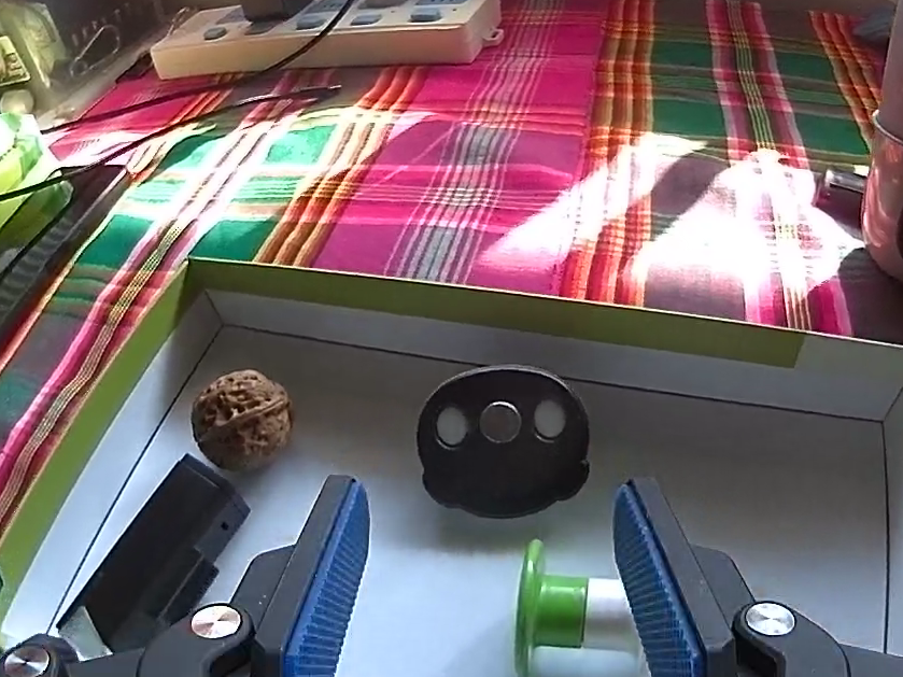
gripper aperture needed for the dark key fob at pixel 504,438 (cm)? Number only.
4.6

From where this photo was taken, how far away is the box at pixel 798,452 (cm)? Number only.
17.7

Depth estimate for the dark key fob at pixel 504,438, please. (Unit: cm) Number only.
17.1

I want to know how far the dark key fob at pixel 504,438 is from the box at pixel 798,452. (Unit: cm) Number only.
8.8

